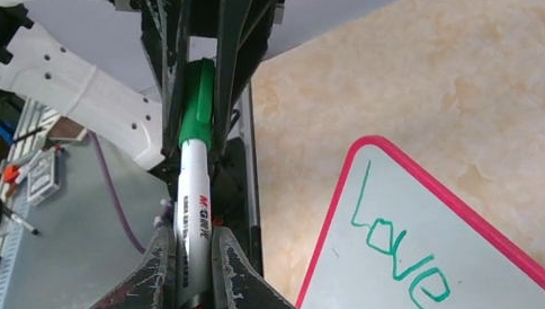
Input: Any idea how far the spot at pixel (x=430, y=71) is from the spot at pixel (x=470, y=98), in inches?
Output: 2.7 inches
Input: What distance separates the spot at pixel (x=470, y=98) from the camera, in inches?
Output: 23.0 inches
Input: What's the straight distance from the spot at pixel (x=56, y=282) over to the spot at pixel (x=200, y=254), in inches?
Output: 27.6 inches
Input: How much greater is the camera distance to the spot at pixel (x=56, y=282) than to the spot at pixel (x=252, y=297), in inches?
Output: 24.6 inches
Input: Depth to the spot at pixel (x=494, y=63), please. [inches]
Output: 23.5 inches
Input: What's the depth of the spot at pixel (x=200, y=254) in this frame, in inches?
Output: 4.5 inches
